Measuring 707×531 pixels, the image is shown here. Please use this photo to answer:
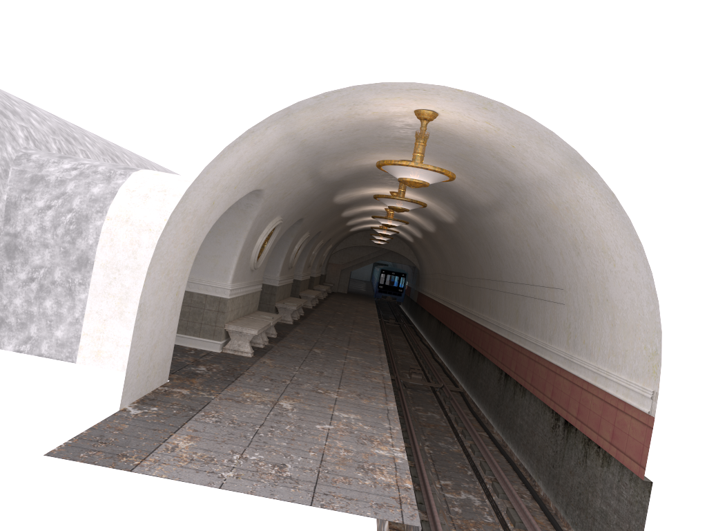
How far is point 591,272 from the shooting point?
323 inches

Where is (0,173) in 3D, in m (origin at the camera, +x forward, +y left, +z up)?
(8.36, 4.82, 1.25)

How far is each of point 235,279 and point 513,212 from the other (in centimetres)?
507

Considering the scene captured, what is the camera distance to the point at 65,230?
828 cm

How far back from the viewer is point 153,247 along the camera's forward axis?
325 inches

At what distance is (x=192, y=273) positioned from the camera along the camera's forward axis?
10.9m

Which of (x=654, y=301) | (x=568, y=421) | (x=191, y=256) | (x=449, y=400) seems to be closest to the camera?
(x=654, y=301)

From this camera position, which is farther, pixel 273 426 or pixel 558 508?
pixel 558 508

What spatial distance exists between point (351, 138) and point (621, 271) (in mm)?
4215

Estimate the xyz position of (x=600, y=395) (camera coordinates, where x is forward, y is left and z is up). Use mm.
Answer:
(7907, -3188, -1672)

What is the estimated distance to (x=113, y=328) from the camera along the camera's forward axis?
8.23 metres

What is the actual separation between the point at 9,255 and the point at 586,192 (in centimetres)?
746

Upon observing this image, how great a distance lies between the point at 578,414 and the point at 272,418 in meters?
4.28

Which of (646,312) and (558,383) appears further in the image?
(558,383)

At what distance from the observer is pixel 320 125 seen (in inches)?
308

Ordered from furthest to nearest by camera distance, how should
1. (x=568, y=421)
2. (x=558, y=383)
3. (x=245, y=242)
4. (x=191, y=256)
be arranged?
1. (x=245, y=242)
2. (x=558, y=383)
3. (x=568, y=421)
4. (x=191, y=256)

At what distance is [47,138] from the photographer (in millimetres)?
10331

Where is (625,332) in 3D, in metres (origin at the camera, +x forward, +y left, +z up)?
(7.33, -3.26, -0.81)

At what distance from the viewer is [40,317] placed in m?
8.25

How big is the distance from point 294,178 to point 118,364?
4.14 m

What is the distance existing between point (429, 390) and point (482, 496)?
773 centimetres

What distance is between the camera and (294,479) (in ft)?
18.0

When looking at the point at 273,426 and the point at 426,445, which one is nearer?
the point at 273,426
